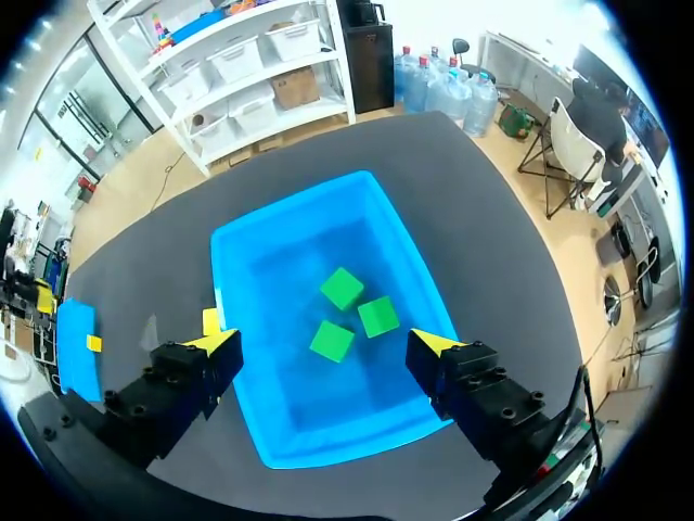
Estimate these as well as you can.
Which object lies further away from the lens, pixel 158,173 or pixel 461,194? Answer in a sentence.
For pixel 158,173 versus pixel 461,194, the deeper object is pixel 158,173.
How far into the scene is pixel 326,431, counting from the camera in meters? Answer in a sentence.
Pixel 326,431 appears at a camera distance of 0.175 metres.
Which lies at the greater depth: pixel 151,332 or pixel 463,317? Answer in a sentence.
Measured from the camera, the farther of pixel 151,332 and pixel 463,317 is pixel 151,332.
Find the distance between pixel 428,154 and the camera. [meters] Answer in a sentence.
In this image, the depth of pixel 428,154 is roughly 0.295 metres.
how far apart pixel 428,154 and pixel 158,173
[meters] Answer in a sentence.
The Euclidean distance from pixel 428,154 to pixel 158,173 measures 2.407 metres.
